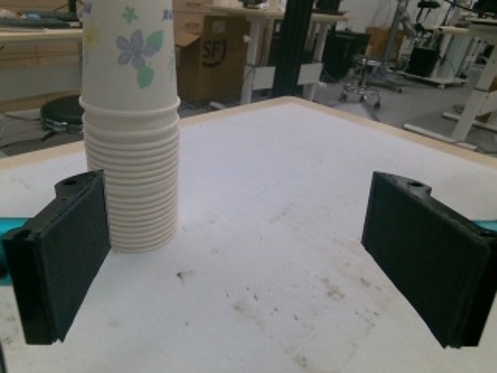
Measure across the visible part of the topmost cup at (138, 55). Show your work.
Actual span ≈ 5.8 cm
Opposite edges: (83, 55), (174, 55)
Apparent span = 174 - 83 = 91 px
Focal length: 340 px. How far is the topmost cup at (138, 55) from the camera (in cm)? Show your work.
Depth = focal length * actual span / apparent span = 340 * 5.8 / 91 = 21.7 cm
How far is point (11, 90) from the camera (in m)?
1.63
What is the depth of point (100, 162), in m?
0.24
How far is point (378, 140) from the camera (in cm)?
55.0
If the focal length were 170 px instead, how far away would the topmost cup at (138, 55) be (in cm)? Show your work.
Depth = focal length * actual span / apparent span = 170 * 5.8 / 91 = 10.8 cm
